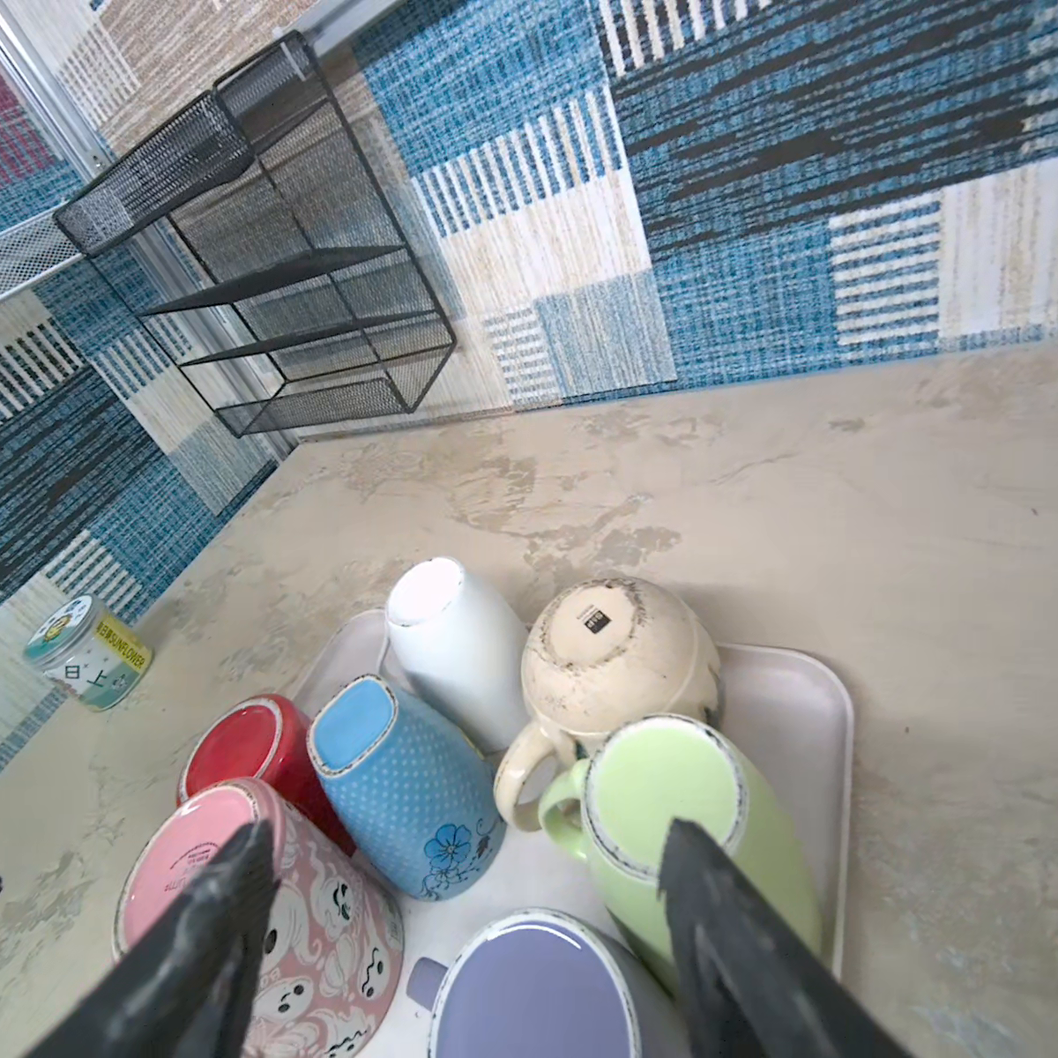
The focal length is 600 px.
Which of the tray at 787,725 and the pale green mug at 669,769 is at the greater distance from the camera? -> I'd go with the tray.
Check which of the red mug at 252,743 and the blue dotted mug at 405,777 is farther from the camera. -> the red mug
Report the longest visible dimension of the blue dotted mug at 405,777. -> I'd guess 12.0 centimeters.
